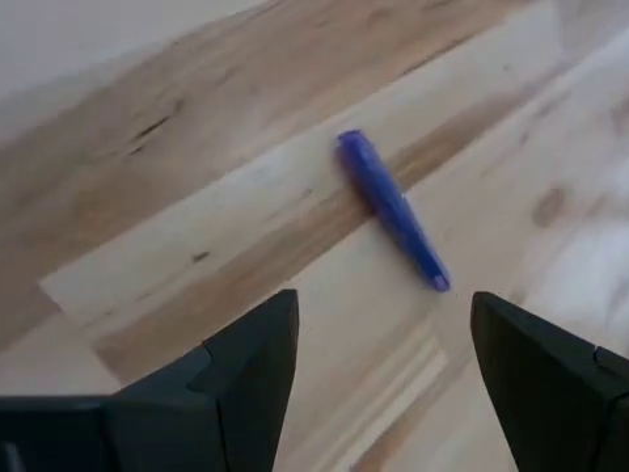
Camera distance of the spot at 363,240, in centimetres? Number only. 17.6
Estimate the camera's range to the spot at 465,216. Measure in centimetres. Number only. 20.8
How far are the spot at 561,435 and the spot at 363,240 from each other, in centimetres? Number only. 11.6
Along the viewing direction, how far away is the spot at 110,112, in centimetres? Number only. 12.7
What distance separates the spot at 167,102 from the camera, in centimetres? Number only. 13.5
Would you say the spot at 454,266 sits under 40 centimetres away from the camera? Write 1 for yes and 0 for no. 1
